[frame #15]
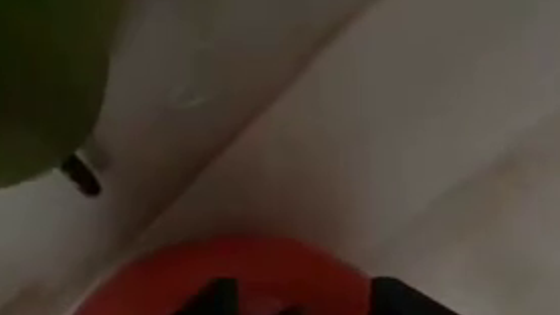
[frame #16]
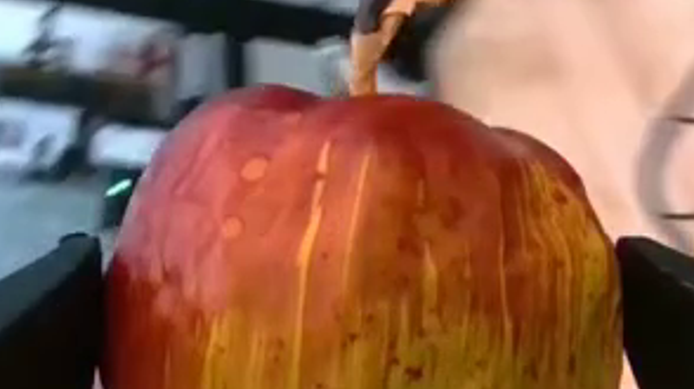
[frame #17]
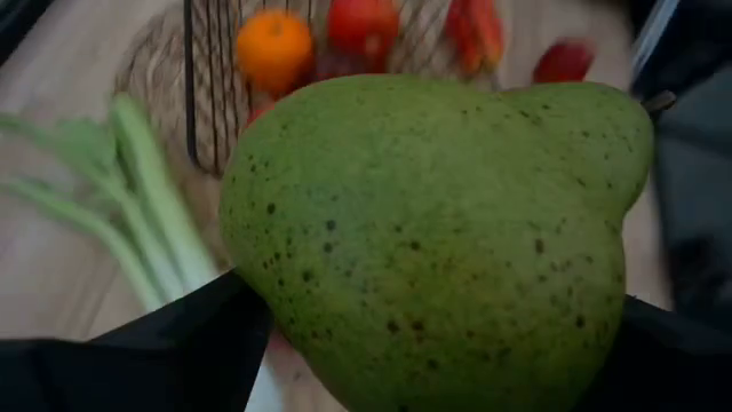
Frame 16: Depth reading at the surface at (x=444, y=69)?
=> Maybe 29.4 inches.
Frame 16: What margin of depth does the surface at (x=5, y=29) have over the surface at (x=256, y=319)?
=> About 180.6 inches further away.
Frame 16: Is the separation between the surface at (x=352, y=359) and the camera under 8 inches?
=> Yes.
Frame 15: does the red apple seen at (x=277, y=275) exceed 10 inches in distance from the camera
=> No.
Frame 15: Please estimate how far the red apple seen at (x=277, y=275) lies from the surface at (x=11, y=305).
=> Just about 3.1 inches.
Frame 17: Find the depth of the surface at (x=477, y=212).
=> Close to 2.4 inches.
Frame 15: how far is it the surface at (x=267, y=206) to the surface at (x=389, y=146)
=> Best guess: 1.2 inches.
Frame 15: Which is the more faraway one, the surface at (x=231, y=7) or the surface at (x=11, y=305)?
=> Farther: the surface at (x=11, y=305)
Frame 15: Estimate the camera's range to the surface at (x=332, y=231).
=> About 6.1 inches from the camera.
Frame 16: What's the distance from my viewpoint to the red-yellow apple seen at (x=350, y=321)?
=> The camera is 3.3 inches from the red-yellow apple seen at (x=350, y=321).
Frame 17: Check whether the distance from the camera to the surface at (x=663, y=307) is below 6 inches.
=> No.
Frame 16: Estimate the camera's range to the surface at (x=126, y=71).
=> Estimated at 196.0 inches.
